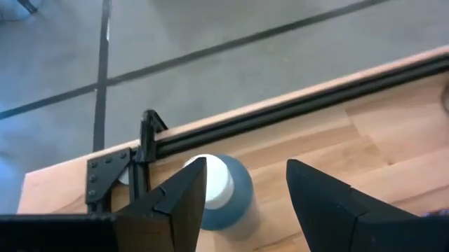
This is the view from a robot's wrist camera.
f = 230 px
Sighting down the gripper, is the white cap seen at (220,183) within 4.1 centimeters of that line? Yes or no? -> yes
